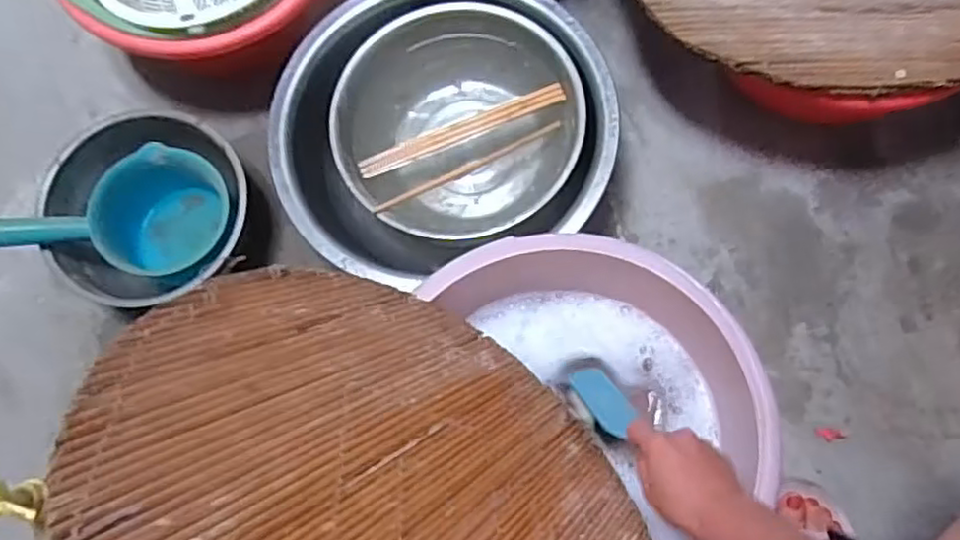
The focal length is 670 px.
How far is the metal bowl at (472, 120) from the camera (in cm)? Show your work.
Endpoints: (328, 122), (587, 122)
Real size ~ 28.8 cm
Apparent size = 587 - 328 = 259 px
Depth = focal length * real size / apparent size = 670 * 28.8 / 259 = 74.5 cm
